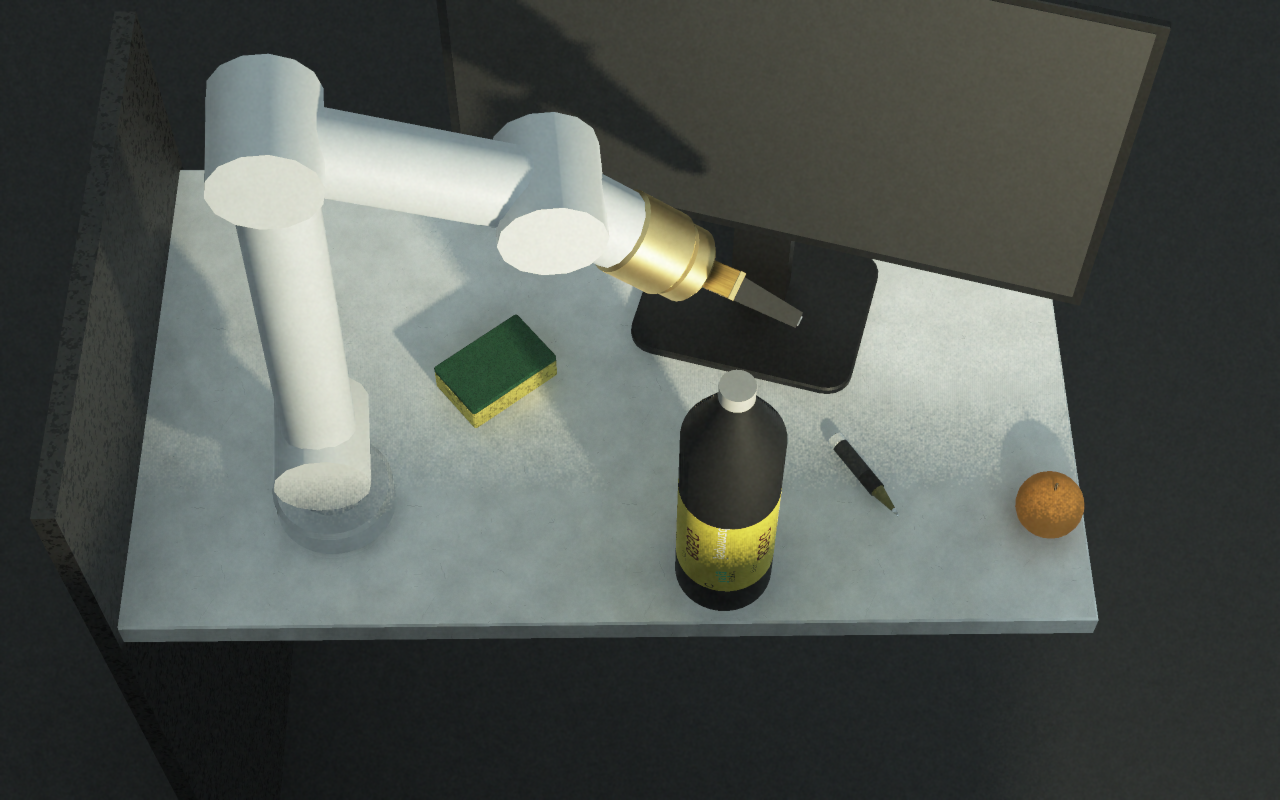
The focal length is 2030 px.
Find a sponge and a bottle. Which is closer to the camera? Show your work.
Sponge: at (495, 371), depth ≈ 192.9 cm
Bottle: at (729, 495), depth ≈ 165.1 cm
Comparison: 165.1 < 192.9
Closer to the camera: bottle
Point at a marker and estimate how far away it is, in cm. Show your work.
Position in the image: (860, 470)
Opposite edges: (832, 435), (898, 515)
Size in pixels = √((898 − 832)² + (515 − 435)²) = 104 px
Real size ≈ 9.9 cm
Distance from the camera = focal length × real size / size in pixels = 2030 × 9.9 / 104 = 193.2 cm
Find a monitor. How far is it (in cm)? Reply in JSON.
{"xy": [829, 144], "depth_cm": 176.8}
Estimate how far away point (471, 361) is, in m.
1.935
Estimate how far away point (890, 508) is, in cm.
187.8
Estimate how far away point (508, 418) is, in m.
1.939
